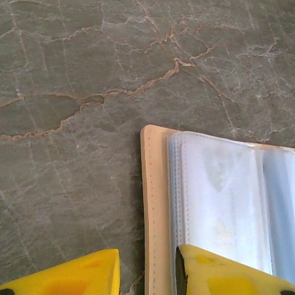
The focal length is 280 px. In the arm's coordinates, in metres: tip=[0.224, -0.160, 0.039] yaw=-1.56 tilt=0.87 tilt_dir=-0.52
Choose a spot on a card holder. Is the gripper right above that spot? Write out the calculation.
Card holder: pixel (240, 228)
Spot straight below the gripper: (111, 255)
Error right in the image ≈ 0.066 m
Error up in the image ≈ 0.011 m
Image right, in the arm's axes = (cos(yaw), sin(yaw)) = (cos(-1.56), sin(-1.56)) = (0.011, -1.000)
Image up, in the arm's axes = (-sin(yaw), cos(yaw)) = (1.000, 0.011)
Move = error right · image right + error up · image up = 0.066 · (0.011, -1.000) + 0.011 · (1.000, 0.011) = (0.012, -0.066) m
Goal = tip + move = (0.224, -0.160) + (0.012, -0.066) = (0.236, -0.226) m
Length of the move = √(0.012² + (-0.066)²) = 0.067 m
Lined up (within 0.02 m)? 0.067 ≥ 0.02, so no
